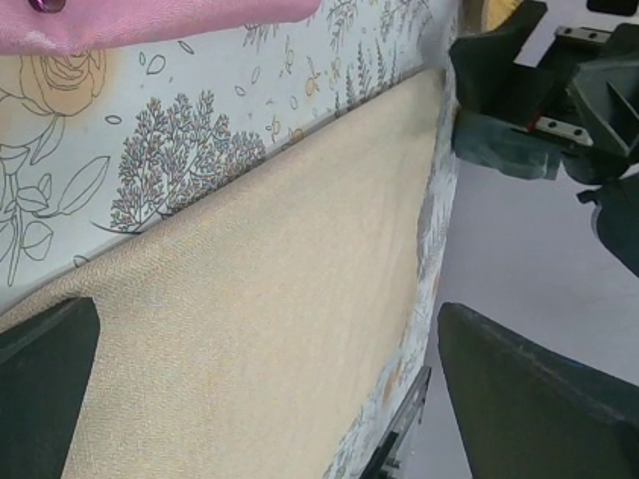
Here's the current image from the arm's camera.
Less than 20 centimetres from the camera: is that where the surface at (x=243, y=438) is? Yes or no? no
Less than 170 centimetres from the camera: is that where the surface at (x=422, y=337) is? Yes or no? yes
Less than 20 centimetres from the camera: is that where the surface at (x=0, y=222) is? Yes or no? yes
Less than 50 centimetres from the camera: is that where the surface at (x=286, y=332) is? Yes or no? yes
